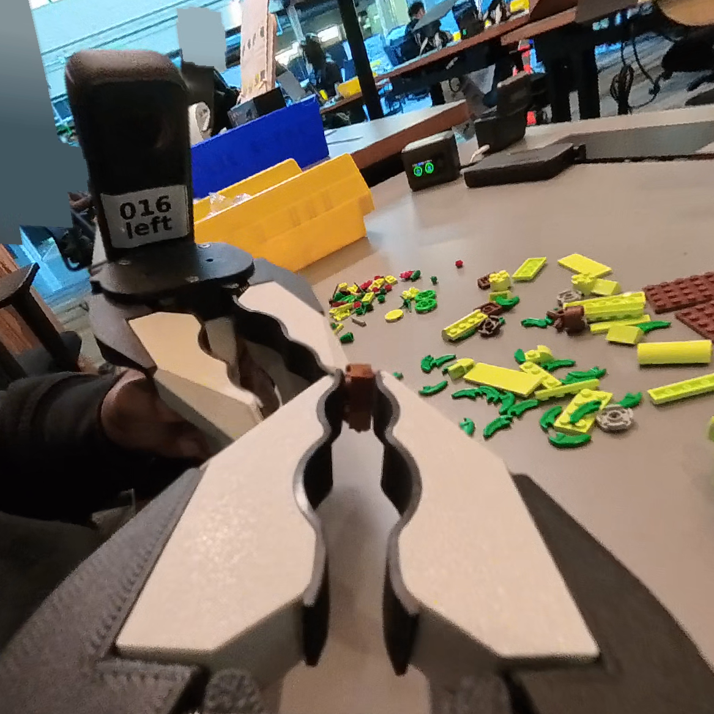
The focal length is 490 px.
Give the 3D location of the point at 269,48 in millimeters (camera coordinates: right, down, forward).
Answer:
(-212, -738, 1325)

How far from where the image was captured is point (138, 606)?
65 millimetres

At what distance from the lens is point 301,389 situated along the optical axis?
0.715ft

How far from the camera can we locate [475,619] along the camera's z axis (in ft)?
0.207

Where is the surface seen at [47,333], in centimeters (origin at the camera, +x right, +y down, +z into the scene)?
(-66.5, -3.9, 108.3)

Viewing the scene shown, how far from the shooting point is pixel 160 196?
0.247 metres

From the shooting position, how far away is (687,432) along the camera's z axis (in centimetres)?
21.6

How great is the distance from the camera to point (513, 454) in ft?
0.792

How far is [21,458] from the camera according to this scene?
32.6 centimetres

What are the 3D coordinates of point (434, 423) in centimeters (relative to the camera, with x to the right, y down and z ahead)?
(1.7, 1.6, 10.8)

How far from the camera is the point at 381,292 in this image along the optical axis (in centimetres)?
48.1

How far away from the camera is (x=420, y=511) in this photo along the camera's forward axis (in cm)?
8.3
